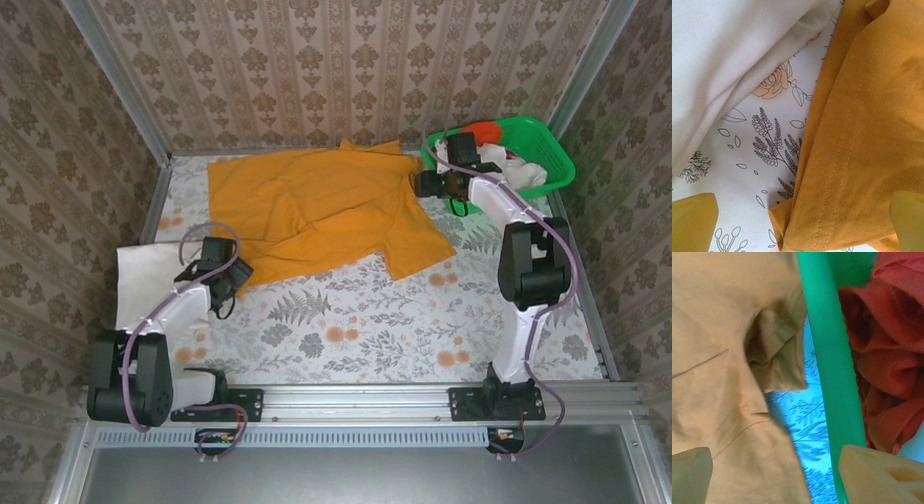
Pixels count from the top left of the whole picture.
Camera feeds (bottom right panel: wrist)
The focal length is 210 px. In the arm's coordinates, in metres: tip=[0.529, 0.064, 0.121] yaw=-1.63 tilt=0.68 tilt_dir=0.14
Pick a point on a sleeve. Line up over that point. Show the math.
Sleeve: at (773, 351)
Spot straight below the gripper: (793, 439)
Error right in the picture ≈ -0.014 m
Error up in the picture ≈ 0.080 m
Picture right, in the arm's axes = (cos(yaw), sin(yaw)) = (cos(-1.63), sin(-1.63)) = (-0.059, -0.998)
Picture up, in the arm's axes = (-sin(yaw), cos(yaw)) = (0.998, -0.059)
Move = error right × picture right + error up × picture up = -0.014 × (-0.059, -0.998) + 0.080 × (0.998, -0.059) = (0.081, 0.009) m
Goal = tip + move = (0.529, 0.064) + (0.081, 0.009) = (0.610, 0.073) m
Length of the move = √(0.081² + 0.009²) = 0.081 m
Already lined up (within 0.02 m)? 0.081 ≥ 0.02, so no
